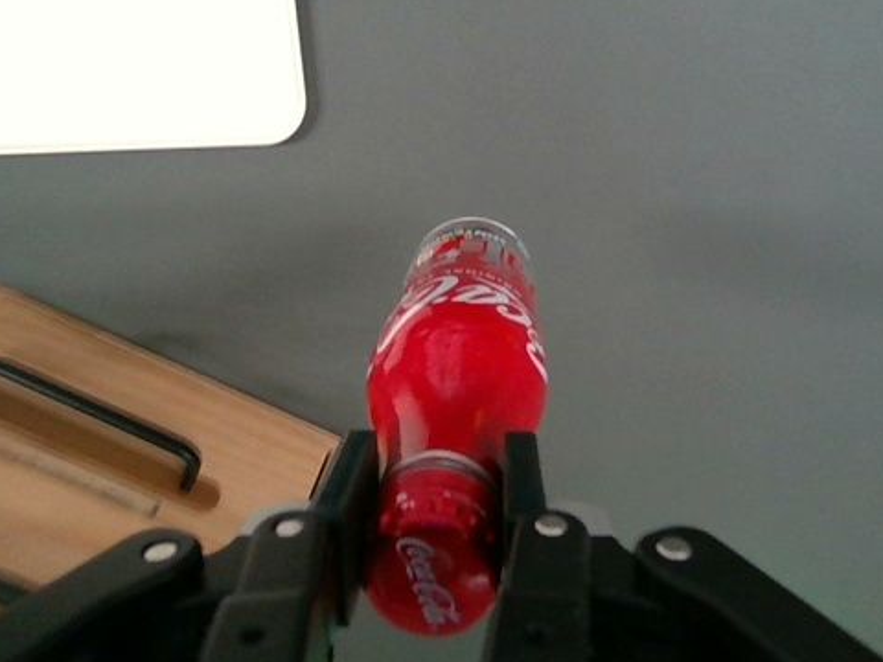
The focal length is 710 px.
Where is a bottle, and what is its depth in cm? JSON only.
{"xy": [458, 361], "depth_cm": 16.8}
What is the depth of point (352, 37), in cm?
52.1
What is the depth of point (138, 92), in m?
0.534
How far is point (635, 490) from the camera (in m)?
0.638
